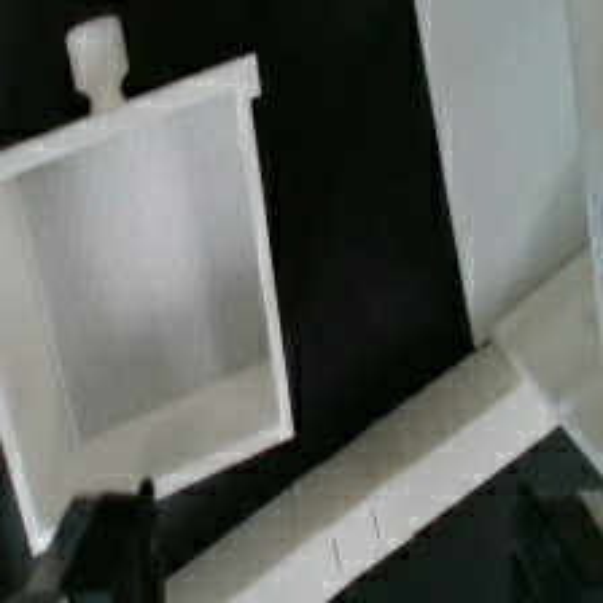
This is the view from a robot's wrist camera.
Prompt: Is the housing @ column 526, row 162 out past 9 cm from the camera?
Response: Yes

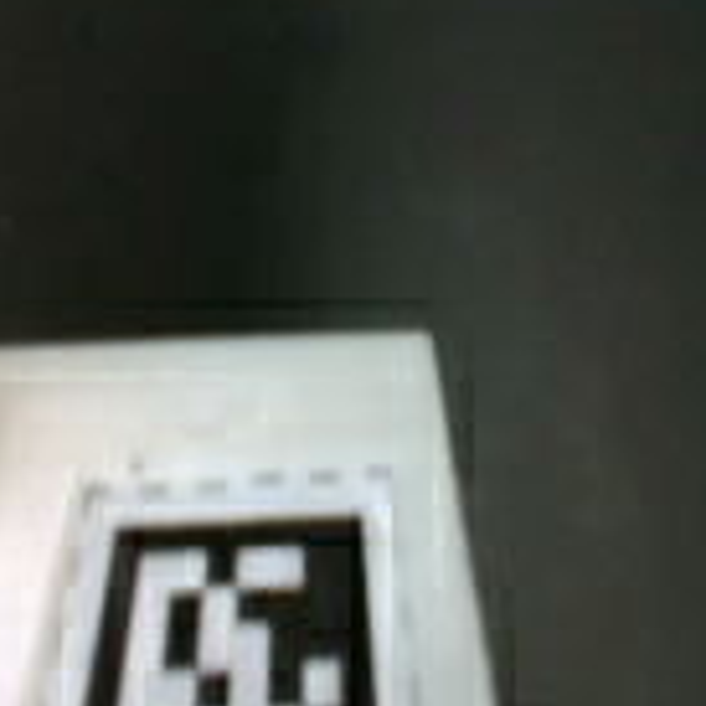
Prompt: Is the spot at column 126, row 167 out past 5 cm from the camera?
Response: Yes

